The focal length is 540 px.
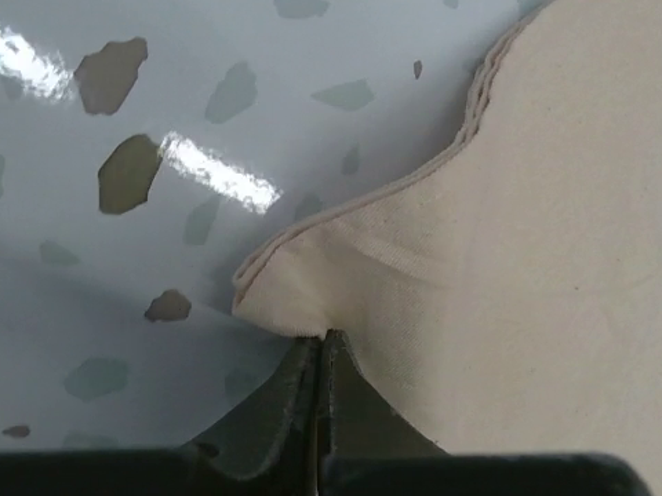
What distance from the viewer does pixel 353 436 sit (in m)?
0.08

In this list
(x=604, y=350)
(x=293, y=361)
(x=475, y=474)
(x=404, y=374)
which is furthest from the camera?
(x=604, y=350)

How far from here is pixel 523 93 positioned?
0.556 ft

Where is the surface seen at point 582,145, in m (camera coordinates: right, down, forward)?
(0.087, -0.036, 0.182)

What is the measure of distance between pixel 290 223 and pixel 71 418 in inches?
2.77

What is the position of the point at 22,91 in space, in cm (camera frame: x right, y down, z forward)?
(-6.6, -3.4, 11.8)

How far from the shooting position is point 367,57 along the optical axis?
0.488 ft

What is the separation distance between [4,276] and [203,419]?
0.191 ft

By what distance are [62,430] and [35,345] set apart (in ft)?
0.07

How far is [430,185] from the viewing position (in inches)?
6.20

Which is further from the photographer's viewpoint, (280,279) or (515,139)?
(515,139)

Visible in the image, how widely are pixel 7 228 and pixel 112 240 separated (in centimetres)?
2.1

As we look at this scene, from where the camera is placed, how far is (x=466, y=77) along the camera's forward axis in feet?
0.53

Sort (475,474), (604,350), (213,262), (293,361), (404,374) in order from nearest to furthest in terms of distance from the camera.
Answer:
(475,474) → (293,361) → (213,262) → (404,374) → (604,350)

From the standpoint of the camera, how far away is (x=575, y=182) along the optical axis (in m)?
0.18

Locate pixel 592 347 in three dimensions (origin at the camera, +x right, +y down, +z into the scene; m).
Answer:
(0.099, 0.038, 0.199)

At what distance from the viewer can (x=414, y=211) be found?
0.512 feet

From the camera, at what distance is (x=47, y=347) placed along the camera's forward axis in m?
0.12

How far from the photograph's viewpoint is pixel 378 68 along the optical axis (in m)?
0.15

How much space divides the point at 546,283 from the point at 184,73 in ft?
0.44

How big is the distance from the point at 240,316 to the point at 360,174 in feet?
0.17

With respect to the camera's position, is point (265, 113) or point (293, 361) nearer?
point (293, 361)

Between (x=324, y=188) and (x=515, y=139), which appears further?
(x=515, y=139)
